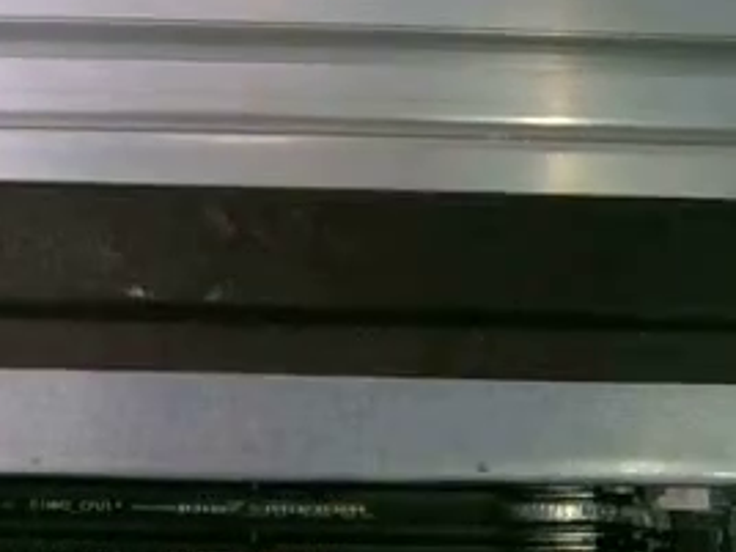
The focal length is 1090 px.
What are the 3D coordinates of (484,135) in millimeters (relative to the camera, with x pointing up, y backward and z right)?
(33, -266, 27)

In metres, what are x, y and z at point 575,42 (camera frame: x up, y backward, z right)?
(0.055, -0.270, 0.048)

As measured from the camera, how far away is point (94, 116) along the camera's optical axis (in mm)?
248

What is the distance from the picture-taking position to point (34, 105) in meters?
0.246

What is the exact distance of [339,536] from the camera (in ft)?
0.700

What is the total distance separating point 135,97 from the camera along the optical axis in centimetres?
25.0

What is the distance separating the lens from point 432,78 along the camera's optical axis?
26.4 centimetres

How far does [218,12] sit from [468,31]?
0.059 m

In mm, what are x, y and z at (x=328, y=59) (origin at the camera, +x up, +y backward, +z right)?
(51, -259, -10)

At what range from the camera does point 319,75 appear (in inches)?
10.19

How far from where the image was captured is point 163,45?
252 mm

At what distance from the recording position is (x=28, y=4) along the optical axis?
0.245 meters

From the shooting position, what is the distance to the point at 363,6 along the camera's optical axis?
260mm
